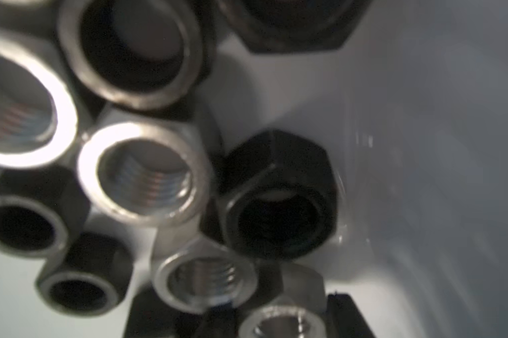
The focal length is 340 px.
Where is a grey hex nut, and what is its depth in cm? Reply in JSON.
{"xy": [296, 295], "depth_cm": 8.6}
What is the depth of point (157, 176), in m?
0.074
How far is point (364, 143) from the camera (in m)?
0.075
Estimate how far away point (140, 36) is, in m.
0.060
